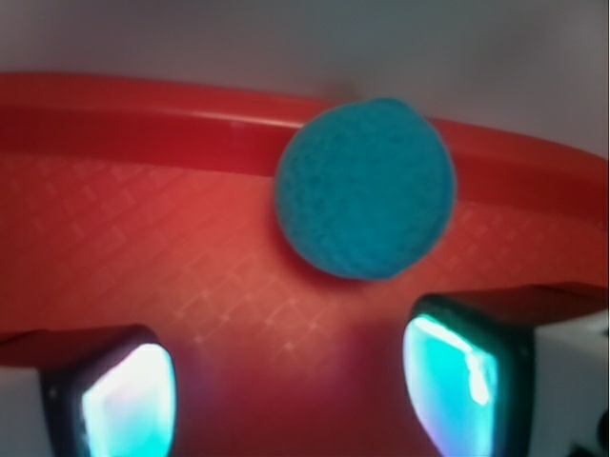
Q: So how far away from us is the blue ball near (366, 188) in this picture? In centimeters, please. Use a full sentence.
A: The distance from the camera to the blue ball near (366, 188) is 5.8 centimeters.
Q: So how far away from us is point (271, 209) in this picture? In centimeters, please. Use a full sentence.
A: The distance from the camera to point (271, 209) is 9.1 centimeters.
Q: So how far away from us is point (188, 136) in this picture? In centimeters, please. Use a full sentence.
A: The distance from the camera to point (188, 136) is 8.3 centimeters.
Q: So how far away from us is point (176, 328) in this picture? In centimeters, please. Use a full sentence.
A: The distance from the camera to point (176, 328) is 7.9 centimeters.
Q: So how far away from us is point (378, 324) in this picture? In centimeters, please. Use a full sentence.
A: The distance from the camera to point (378, 324) is 8.5 centimeters.
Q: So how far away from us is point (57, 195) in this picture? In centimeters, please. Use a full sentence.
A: The distance from the camera to point (57, 195) is 8.5 centimeters.
